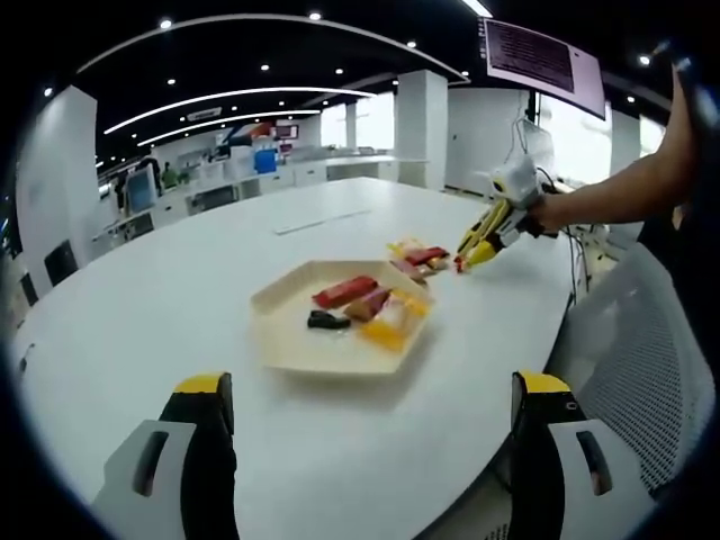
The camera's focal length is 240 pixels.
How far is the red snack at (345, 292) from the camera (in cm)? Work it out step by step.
Physical size ≈ 8.4 cm
Opposite edges: (317, 303), (375, 281)
Size in the image = √((375 - 317)² + (303 - 281)²) = 62 px
Distance = focal length × physical size / size in the image = 240 × 8.4 / 62 = 32.5 cm
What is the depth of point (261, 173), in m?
2.211
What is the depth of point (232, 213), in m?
0.788
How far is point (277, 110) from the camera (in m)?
5.428
